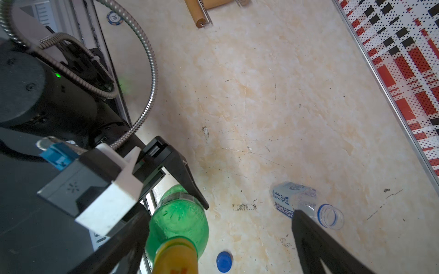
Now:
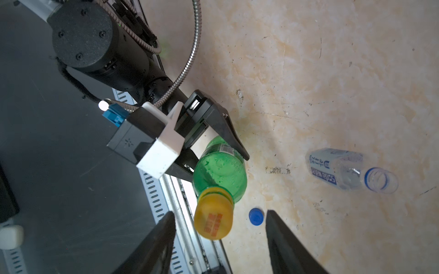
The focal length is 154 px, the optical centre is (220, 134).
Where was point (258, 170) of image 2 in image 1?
[225, 208]
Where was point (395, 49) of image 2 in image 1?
[331, 95]
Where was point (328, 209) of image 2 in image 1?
[294, 243]
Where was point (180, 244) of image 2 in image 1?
out of view
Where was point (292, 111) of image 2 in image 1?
[255, 147]
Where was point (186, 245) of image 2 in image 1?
out of view
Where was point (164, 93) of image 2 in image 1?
[118, 137]
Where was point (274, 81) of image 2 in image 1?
[238, 119]
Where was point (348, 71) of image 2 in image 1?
[298, 112]
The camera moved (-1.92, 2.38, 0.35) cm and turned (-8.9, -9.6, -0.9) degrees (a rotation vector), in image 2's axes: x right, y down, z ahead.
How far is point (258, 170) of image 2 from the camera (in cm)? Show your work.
Same point in image 1: (225, 208)
Lens distortion: small, but non-square pixels can throw off triangulation
Depth ≈ 36.3 cm
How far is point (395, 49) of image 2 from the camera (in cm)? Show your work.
Same point in image 1: (331, 95)
Lens distortion: small, but non-square pixels can throw off triangulation
Depth ≈ 36.2 cm
